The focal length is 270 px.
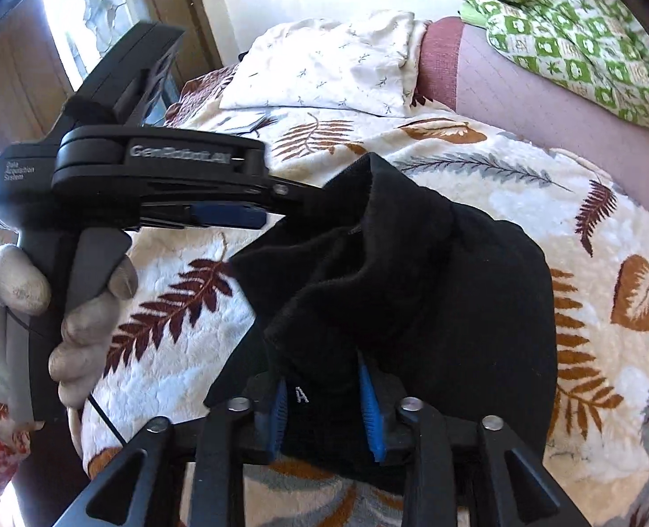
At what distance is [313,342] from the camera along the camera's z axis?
107mm

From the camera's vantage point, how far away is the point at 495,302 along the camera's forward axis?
123mm

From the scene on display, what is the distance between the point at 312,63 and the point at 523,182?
39.7 cm

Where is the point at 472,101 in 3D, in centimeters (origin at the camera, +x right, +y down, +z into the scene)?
(26.7, -29.9, 38.0)

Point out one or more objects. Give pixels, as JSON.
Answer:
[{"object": "blanket", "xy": [593, 196]}]

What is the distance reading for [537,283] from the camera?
0.420 ft

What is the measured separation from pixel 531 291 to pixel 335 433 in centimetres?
13.3

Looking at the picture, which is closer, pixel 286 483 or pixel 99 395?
pixel 286 483

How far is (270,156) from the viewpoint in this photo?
34.4 centimetres

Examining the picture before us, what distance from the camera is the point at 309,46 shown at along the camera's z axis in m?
0.39

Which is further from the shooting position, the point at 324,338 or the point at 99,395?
the point at 99,395

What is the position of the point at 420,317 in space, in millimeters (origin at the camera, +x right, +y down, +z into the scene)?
(47, 26, 126)

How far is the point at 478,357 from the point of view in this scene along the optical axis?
0.11 m

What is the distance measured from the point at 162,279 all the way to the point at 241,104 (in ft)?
1.41

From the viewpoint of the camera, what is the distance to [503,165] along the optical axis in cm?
28.5

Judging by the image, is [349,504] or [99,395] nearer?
[349,504]

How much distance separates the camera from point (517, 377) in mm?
102
